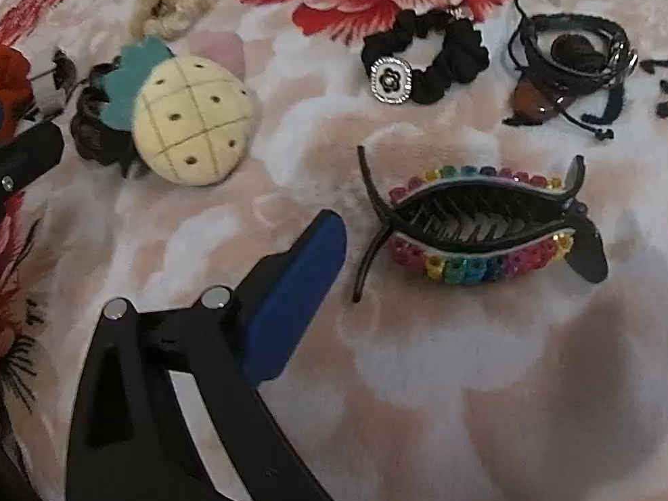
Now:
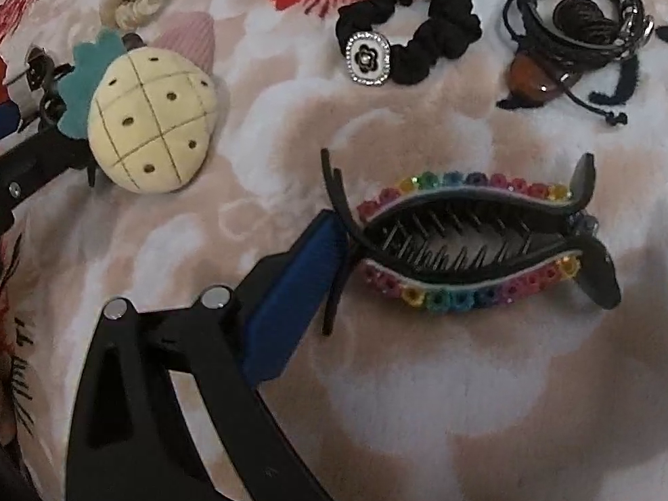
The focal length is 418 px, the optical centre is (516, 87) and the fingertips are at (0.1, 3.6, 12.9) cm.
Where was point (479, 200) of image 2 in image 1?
[491, 187]
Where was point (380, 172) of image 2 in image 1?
[402, 173]
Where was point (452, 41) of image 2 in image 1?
[463, 69]
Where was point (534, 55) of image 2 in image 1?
[535, 81]
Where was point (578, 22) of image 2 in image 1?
[572, 54]
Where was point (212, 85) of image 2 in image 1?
[249, 95]
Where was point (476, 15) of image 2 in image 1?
[484, 47]
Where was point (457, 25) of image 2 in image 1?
[469, 54]
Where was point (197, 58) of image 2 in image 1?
[233, 71]
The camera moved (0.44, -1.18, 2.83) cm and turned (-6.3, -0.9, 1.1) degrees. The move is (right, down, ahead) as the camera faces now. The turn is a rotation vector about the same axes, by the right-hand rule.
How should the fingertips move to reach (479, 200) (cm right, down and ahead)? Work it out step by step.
Match in image 1: (491, 187)
Lens distortion: small
Without the rotation = (491, 187) rotated by (6.3, 0.9, -1.1) degrees = (499, 140)
Disparity in y = 140 - 200 = -60 px
Pixels from centre = 140 - 87 = 53 px
Depth = (focal length * move down - pixels from centre * move ahead) / disparity = (418 * (-1.18) - 53 * 2.83) / (-60) = (-493.24 - 149.99) / (-60) = -643.23 / (-60) = 10.7 cm
Right of the camera = (x - centre x) * depth / focal length = (479 - 516) * 10.7 / 418 = -0.9 cm
Down from the camera = (y - centre y) * depth / focal length = (200 - 87) * 10.7 / 418 = 2.9 cm
Offset = (right, down, depth) - fingertips = (-0.9, 2.9, 10.7) - (0.1, 3.6, 12.9) = (-1.0, -0.7, -2.2) cm
Would closing now pinch that exact spot? maybe
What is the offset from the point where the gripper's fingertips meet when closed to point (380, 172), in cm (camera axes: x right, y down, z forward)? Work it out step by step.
Match in image 1: (402, 173)
Lens distortion: small
Without the rotation = (402, 173) rotated by (6.3, 0.9, -1.1) degrees = (412, 128)
Disparity in y = 128 - 172 = -44 px
Pixels from centre = 128 - 87 = 41 px
Depth = (focal length * move down - pixels from centre * move ahead) / disparity = (418 * (-1.18) - 41 * 2.83) / (-44) = (-493.24 - 116.03) / (-44) = -609.27 / (-44) = 13.8 cm
Right of the camera ≈ -4.8 cm
Down from the camera ≈ 3.0 cm
Offset = (right, down, depth) - fingertips = (-4.8, 3.0, 13.8) - (0.1, 3.6, 12.9) = (-4.9, -0.6, 0.9) cm
Would closing now pinch that exact spot? maybe
